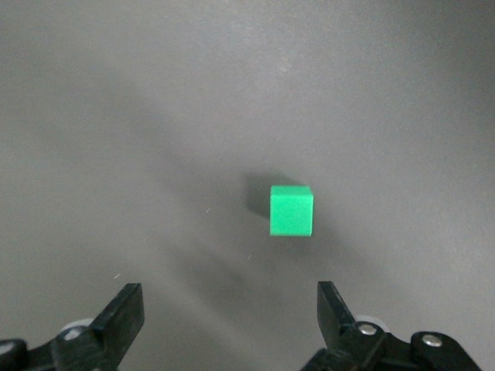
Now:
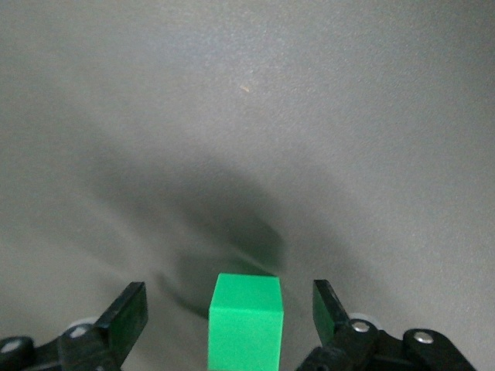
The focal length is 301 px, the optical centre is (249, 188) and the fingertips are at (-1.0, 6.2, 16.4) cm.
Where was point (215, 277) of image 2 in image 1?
[269, 189]
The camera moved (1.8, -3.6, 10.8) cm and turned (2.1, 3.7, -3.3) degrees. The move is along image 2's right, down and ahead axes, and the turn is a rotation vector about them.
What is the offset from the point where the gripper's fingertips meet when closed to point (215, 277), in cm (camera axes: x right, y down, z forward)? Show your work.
In image 1: (269, 189)
Lens distortion: small
Without the rotation = (269, 189) rotated by (-2.1, -3.7, 3.3) degrees = (249, 201)
Parallax in y = 201 - 277 = -76 px
Pixels from centre = 201 - 188 = 13 px
Depth = (focal length * move down - pixels from centre * move ahead) / parallax = (301 * (-3.6) - 13 * 10.8) / (-76) = (-1083.6 - 140.4) / (-76) = -1224 / (-76) = 16.1 cm
Right of the camera = (x - centre x) * depth / focal length = (215 - 249) * 16.1 / 301 = -1.8 cm
Down from the camera = (y - centre y) * depth / focal length = (277 - 188) * 16.1 / 301 = 4.8 cm
From the fingertips = (right, down, depth) - fingertips = (-1.8, 4.8, 16.1) - (-1.0, 6.2, 16.4) = (-0.8, -1.4, -0.3) cm
Between the fingers? maybe
